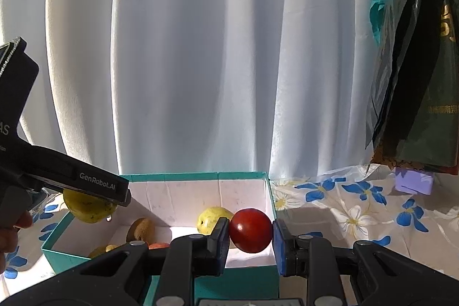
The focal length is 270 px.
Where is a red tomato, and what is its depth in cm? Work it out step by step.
Location: (250, 226)
Endpoints: (250, 208), (250, 253)
Size in pixels = 253 − 208 = 45 px
Actual size ≈ 2.3 cm
Distance = focal length × actual size ÷ size in pixels = 270 × 2.3 ÷ 45 = 13.8 cm
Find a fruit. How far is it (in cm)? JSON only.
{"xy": [86, 208], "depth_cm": 22.5}
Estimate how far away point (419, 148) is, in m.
0.353
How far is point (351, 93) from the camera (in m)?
0.547
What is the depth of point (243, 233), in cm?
12.7
